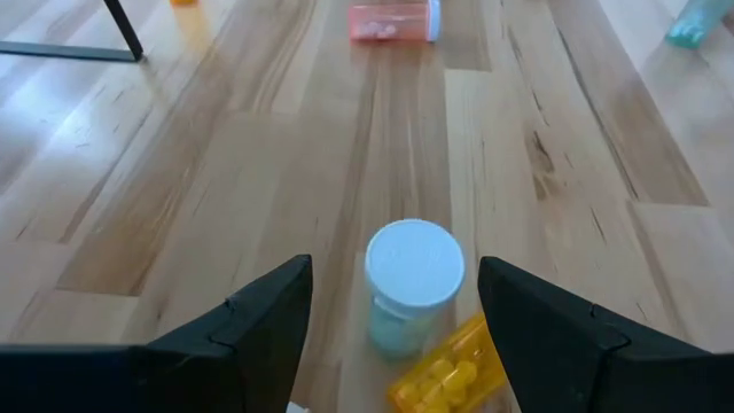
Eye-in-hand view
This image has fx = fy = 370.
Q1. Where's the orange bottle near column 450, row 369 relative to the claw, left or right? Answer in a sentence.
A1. In the photo, the orange bottle near column 450, row 369 is found to the right of the gripper.

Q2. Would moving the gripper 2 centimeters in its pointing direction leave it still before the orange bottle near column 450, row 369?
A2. no

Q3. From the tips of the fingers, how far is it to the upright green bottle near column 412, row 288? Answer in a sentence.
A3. The gap between the jaw tips and the upright green bottle near column 412, row 288 is about 0.6 inches.

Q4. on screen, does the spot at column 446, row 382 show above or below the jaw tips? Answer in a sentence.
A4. In the photo, the spot at column 446, row 382 is below the jaw tips.

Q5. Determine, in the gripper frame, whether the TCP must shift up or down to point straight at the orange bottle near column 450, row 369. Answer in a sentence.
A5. In the gripper frame, pointing straight at the orange bottle near column 450, row 369 requires the gripper to move down.

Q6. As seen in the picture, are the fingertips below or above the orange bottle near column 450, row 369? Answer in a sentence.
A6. In the picture, the fingertips are above the orange bottle near column 450, row 369.

